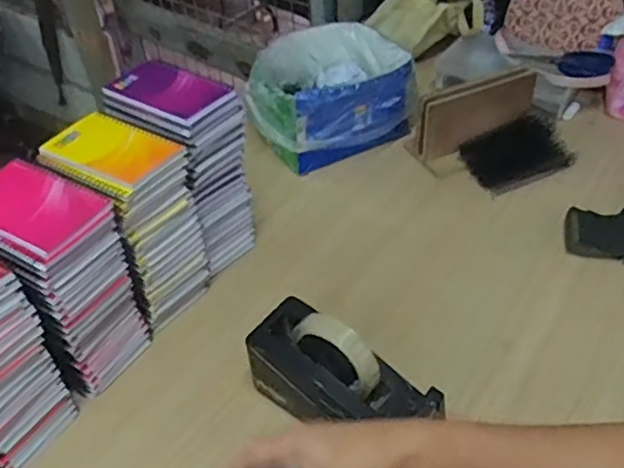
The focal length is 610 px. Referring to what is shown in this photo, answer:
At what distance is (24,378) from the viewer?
22.99 inches

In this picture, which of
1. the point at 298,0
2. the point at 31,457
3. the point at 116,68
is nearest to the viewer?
the point at 31,457

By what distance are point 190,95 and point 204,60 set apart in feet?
4.829

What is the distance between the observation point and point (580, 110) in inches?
43.29

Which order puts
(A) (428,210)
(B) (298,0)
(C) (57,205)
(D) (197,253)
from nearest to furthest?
(C) (57,205)
(D) (197,253)
(A) (428,210)
(B) (298,0)

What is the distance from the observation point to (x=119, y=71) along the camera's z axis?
2.469 m

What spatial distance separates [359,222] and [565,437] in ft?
1.716

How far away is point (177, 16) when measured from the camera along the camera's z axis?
2.093 m

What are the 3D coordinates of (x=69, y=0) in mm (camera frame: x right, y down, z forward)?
(-924, -889, 2334)

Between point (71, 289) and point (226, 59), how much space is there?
5.112ft

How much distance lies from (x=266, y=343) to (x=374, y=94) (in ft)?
1.545

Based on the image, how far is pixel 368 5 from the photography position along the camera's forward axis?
1.493 meters

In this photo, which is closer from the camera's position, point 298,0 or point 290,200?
point 290,200

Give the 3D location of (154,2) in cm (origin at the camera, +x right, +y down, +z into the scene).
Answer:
(-54.6, -80.5, 212.9)

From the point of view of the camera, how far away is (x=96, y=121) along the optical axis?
26.61 inches

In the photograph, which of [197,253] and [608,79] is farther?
[608,79]

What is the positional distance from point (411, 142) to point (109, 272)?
0.583 metres

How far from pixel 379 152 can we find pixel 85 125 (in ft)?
1.669

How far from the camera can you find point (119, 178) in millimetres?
614

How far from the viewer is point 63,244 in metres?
0.552

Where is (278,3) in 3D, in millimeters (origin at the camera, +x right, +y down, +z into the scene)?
(-91, -633, 1682)

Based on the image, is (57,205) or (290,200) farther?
(290,200)

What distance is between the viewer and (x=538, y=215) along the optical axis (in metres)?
0.919
